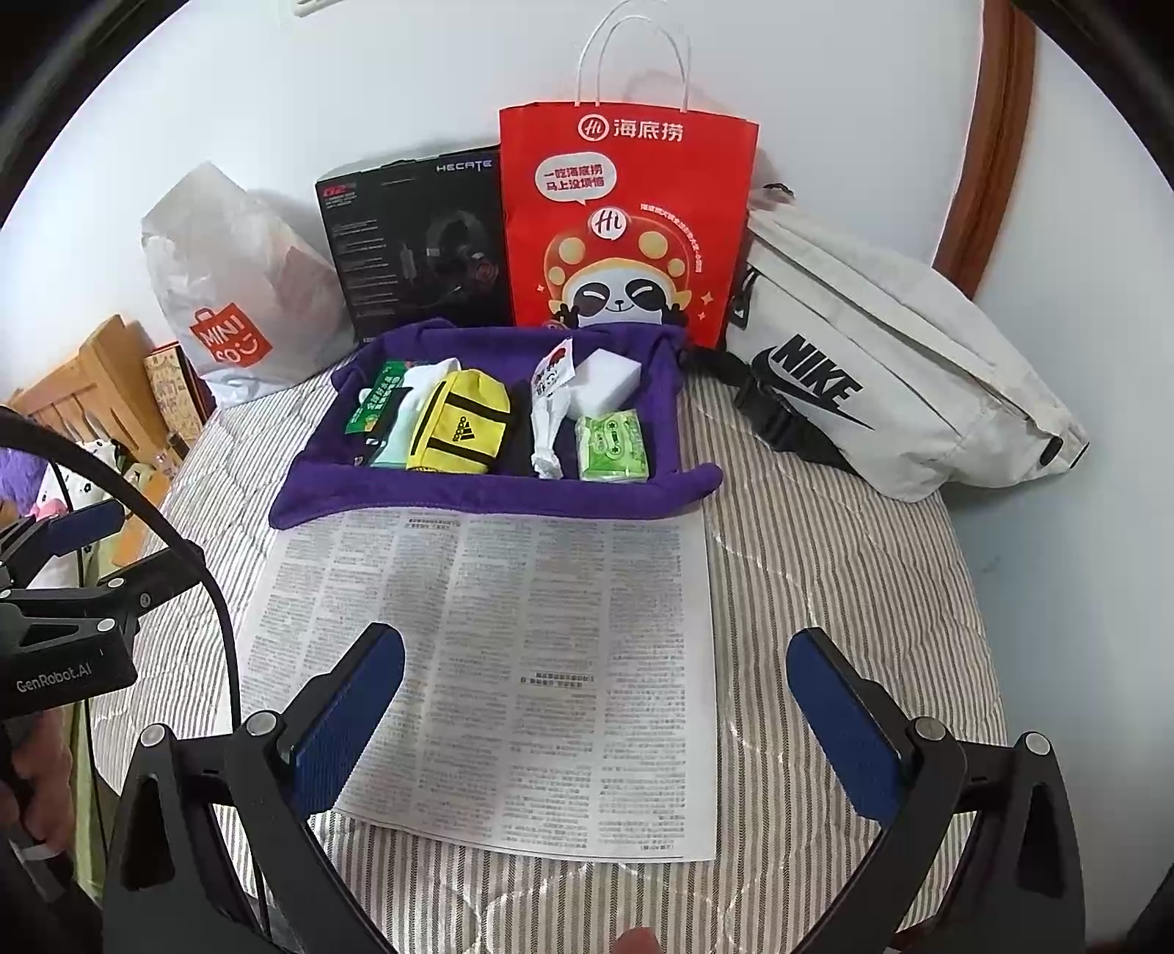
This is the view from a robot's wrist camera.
how wide the white sponge is? I need it in cm. -> 5.5
Say the depth of the red paper bag at pixel 625,200. I need it in cm. -> 35.3
How far away from the viewer does the white bag at pixel 254,310 sit? I need it in cm. -> 35.2
